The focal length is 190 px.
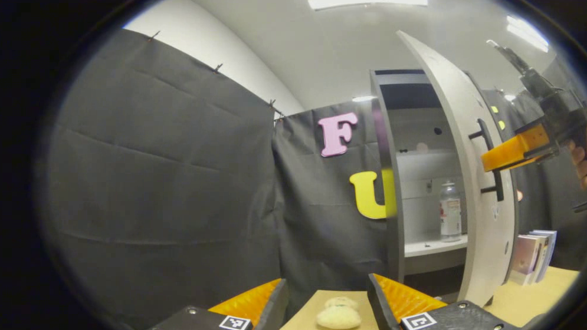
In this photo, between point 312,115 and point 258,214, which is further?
point 312,115

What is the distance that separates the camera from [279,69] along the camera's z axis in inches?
106.36

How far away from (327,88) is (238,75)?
1.86 meters

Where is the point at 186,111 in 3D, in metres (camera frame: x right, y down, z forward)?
(-0.529, -0.298, 0.778)

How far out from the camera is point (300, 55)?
7.639 feet

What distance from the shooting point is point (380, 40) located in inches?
69.69

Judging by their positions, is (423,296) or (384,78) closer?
(423,296)

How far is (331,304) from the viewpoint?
1.577 feet

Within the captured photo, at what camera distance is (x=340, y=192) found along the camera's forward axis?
3.616 feet

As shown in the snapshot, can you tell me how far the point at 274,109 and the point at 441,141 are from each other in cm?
139.4

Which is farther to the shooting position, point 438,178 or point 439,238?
point 438,178

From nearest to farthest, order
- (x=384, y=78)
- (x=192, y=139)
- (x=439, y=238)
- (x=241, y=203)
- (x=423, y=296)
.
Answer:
(x=423, y=296) < (x=439, y=238) < (x=384, y=78) < (x=192, y=139) < (x=241, y=203)

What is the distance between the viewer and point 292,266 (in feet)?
3.30

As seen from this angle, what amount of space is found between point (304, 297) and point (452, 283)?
2.935 ft

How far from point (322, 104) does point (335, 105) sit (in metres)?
2.34

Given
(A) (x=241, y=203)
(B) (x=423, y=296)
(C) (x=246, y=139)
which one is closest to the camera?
(B) (x=423, y=296)

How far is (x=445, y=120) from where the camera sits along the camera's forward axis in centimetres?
66.8

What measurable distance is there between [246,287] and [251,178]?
71.1 centimetres

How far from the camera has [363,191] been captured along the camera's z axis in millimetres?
1042

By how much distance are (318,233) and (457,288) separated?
2.703 feet

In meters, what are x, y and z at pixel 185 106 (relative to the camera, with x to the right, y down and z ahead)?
(-0.538, -0.330, 0.776)

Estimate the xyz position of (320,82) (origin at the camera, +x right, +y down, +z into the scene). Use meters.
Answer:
(0.410, -1.659, 2.997)

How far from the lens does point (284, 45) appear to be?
2117 mm
